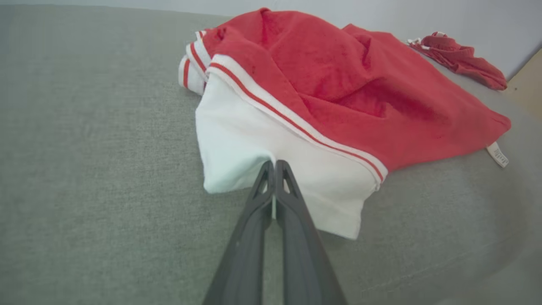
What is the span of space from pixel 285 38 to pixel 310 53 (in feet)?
0.09

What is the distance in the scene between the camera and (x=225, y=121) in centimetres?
14.2

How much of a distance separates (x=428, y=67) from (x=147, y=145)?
1.083 feet

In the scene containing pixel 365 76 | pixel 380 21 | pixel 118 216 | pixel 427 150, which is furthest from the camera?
pixel 380 21

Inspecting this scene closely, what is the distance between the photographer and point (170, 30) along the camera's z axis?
0.864ft

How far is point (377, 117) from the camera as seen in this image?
19.6 centimetres

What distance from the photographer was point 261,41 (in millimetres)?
209

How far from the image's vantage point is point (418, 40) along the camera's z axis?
47.4 centimetres

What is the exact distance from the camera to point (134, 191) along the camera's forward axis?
13.3cm

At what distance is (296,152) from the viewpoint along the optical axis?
145 mm

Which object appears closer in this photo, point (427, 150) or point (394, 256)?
point (394, 256)

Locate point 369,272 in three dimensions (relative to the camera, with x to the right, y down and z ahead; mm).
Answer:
(67, 76, 136)

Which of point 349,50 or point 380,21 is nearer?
point 349,50

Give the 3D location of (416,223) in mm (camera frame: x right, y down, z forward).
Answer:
(120, 51, 165)

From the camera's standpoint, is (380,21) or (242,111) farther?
(380,21)

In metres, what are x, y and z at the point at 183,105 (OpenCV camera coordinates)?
(-0.077, -0.050, 0.181)

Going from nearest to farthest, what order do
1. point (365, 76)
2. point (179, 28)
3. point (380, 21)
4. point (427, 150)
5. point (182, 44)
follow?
1. point (365, 76)
2. point (427, 150)
3. point (182, 44)
4. point (179, 28)
5. point (380, 21)

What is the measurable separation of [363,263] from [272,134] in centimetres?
11.0

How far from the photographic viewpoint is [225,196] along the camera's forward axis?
0.14 metres

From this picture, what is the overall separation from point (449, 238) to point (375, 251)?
75 mm

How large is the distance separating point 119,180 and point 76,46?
0.18 metres

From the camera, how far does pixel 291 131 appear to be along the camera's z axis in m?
0.15

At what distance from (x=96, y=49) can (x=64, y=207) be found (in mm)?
181
